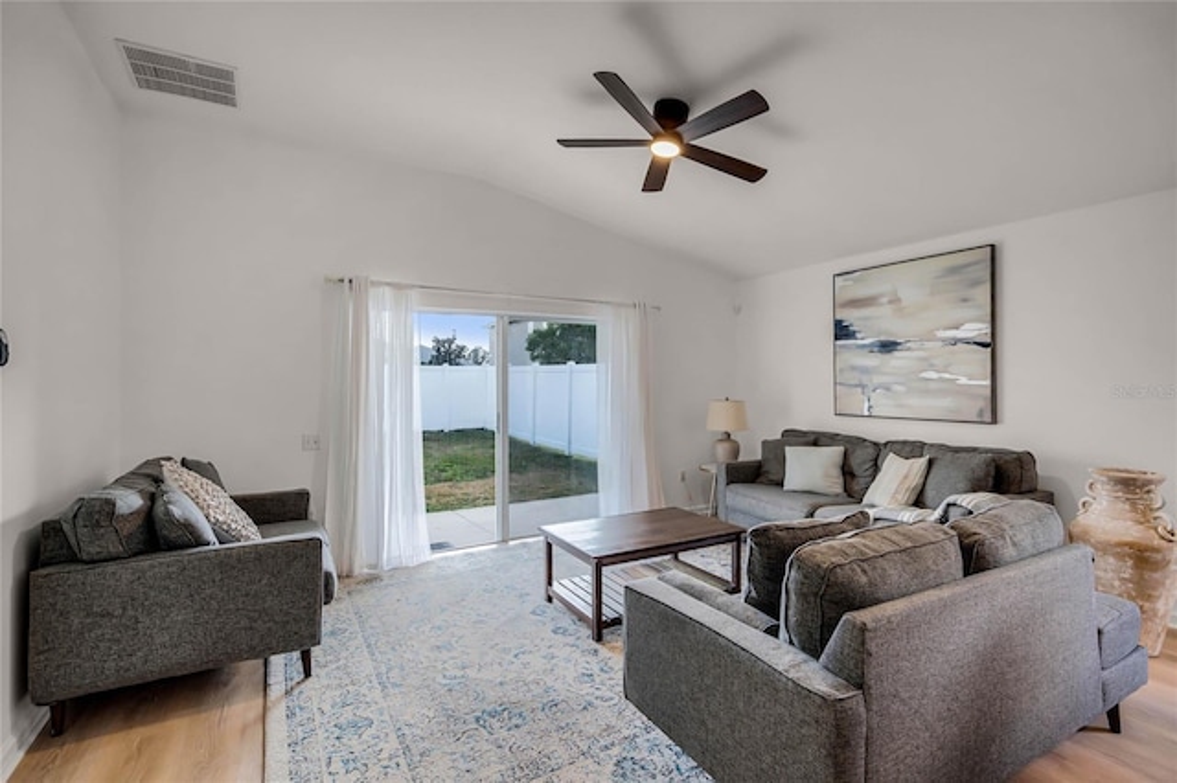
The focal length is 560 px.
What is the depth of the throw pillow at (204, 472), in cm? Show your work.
Edge pixels: (179, 460), (224, 485)
True size ≈ 31.1 cm
Size in the image = sqrt((224 - 179)^2 + (485 - 460)^2) = 51 px
Depth = focal length * true size / size in the image = 560 * 31.1 / 51 = 341.5 cm
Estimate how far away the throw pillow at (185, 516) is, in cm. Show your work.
Edge pixels: (154, 531), (214, 531)
True size ≈ 24.8 cm
Size in the image = 214 - 154 = 60 px
Depth = focal length * true size / size in the image = 560 * 24.8 / 60 = 231.5 cm
